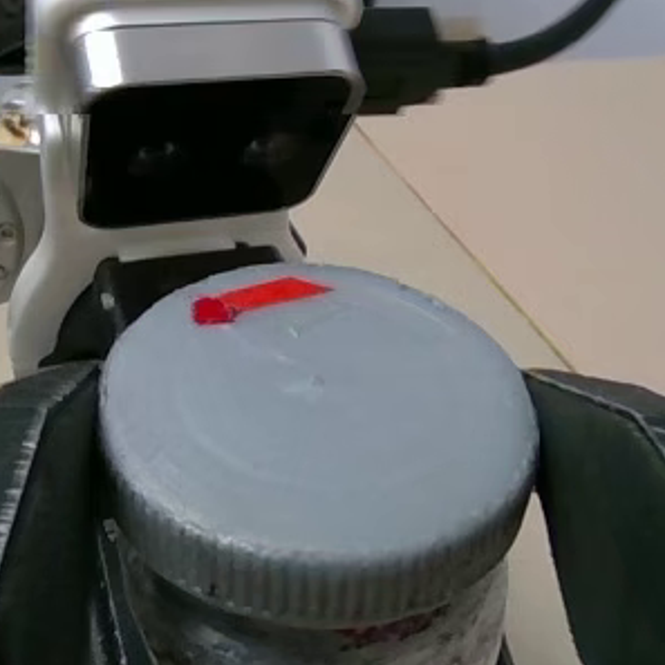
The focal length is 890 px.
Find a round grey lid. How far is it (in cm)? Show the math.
Location: (325, 453)
Opposite edges: (104, 445), (536, 445)
Size in pixels = 536 − 104 = 432 px
Actual size ≈ 4.4 cm
Distance = focal length × actual size / size in pixels = 890 × 4.4 / 432 = 9.1 cm
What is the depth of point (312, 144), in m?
0.147
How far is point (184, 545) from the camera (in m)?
0.082
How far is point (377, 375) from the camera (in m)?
0.098
